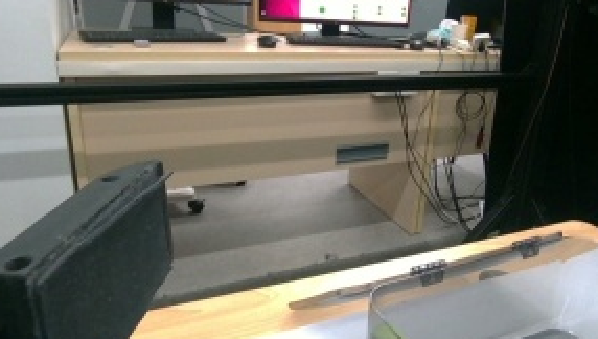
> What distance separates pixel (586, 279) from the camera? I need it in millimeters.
383 mm.
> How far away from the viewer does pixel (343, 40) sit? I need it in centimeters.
168.7 cm.
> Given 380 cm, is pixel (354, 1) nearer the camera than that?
Yes.
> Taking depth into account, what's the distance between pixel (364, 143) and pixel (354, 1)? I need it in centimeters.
57.0 cm.
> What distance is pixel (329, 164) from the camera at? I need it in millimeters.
1599 mm.
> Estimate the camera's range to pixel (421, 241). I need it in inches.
70.3 in.
